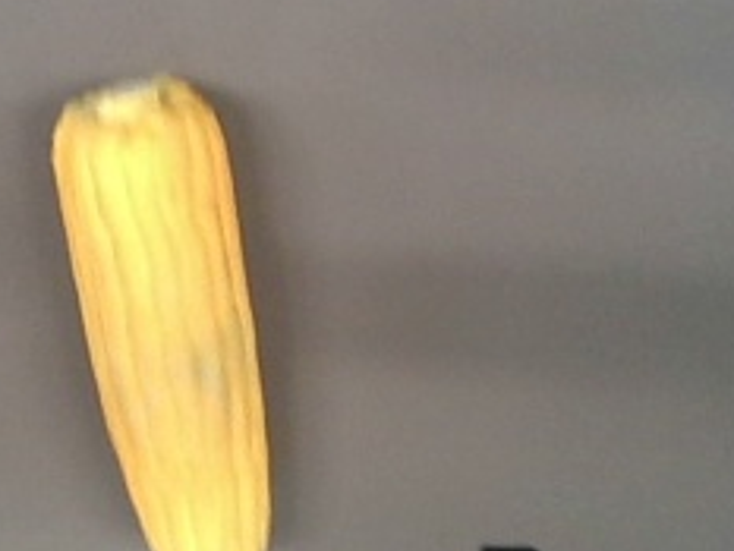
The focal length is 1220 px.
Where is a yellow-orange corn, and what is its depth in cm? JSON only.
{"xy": [143, 159], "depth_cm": 32.9}
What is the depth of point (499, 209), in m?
0.369
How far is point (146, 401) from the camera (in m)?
0.348
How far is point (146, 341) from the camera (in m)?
0.342
